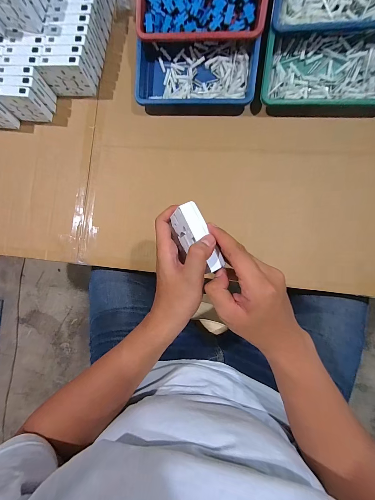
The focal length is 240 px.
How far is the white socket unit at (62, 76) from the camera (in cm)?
51.6
